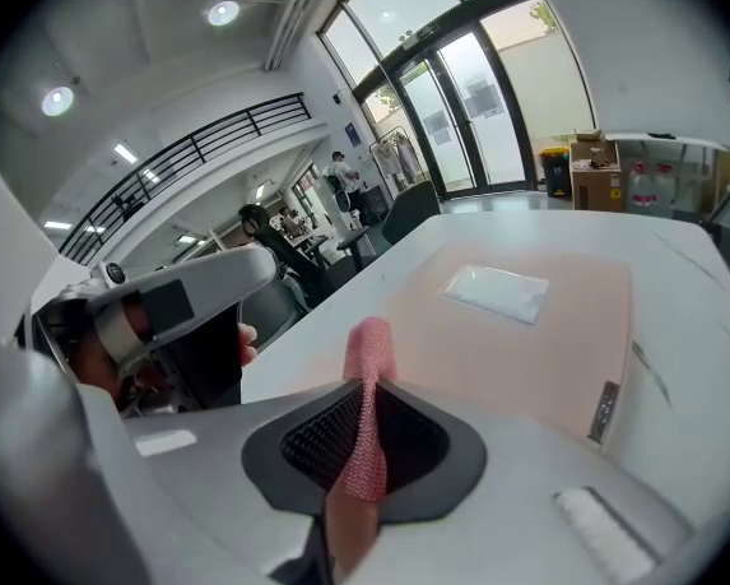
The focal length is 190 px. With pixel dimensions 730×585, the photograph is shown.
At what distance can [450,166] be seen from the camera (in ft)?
8.280

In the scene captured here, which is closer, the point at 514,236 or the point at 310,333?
the point at 514,236

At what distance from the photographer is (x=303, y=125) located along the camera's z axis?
306.0 cm

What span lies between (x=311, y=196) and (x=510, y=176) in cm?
461.5

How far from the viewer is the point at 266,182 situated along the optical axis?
4.454m

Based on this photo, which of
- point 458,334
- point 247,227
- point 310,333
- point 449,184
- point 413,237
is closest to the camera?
point 458,334

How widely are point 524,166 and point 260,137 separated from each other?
14.083 feet

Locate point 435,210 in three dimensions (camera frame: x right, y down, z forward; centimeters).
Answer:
(41.8, -48.9, 106.1)

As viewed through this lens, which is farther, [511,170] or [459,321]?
[511,170]

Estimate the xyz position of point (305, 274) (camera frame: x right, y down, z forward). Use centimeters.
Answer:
(-34.1, -10.0, 107.4)

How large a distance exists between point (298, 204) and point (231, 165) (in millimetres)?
2482

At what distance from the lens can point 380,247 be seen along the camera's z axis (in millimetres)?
2752

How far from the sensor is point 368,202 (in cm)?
378.4

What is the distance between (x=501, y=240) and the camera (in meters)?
0.301

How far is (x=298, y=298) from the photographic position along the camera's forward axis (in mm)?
1314

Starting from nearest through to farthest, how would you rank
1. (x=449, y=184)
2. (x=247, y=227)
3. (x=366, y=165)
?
1. (x=247, y=227)
2. (x=449, y=184)
3. (x=366, y=165)

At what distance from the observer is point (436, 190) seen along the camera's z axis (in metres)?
2.936

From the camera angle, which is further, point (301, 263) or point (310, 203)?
point (310, 203)

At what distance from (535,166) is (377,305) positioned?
2.924 meters

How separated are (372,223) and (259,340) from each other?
3.595 meters

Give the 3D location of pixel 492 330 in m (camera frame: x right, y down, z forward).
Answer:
(0.138, 0.042, 0.185)

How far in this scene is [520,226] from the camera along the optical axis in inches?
11.78

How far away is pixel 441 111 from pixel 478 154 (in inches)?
32.43
